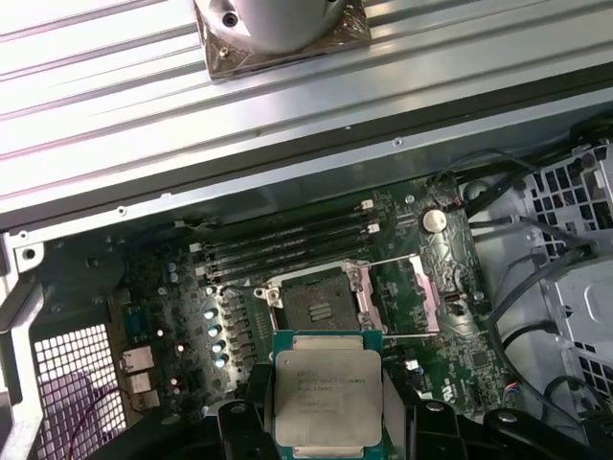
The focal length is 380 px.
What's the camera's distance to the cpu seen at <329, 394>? 15.1 centimetres, roughly.
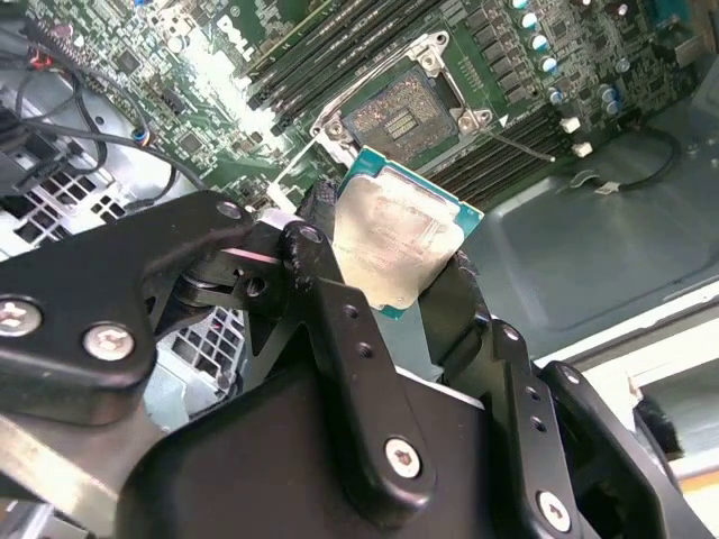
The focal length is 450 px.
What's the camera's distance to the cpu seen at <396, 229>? 14.2 centimetres, roughly.
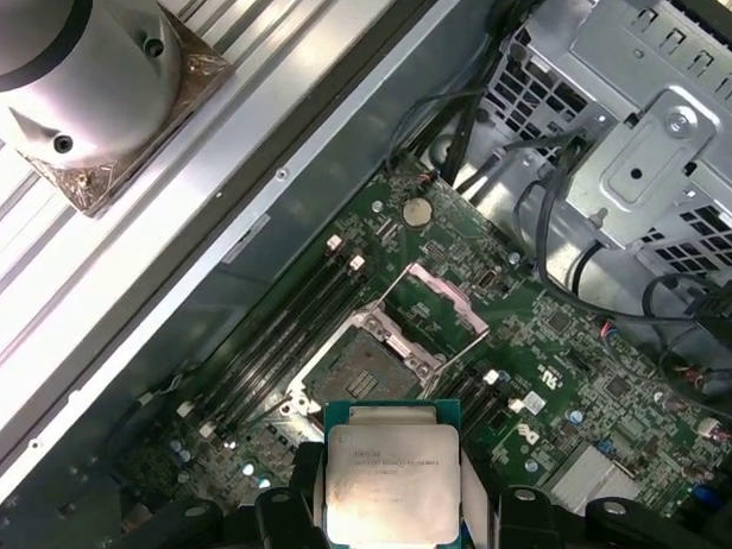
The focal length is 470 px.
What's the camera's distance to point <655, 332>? 33.0 centimetres, roughly.
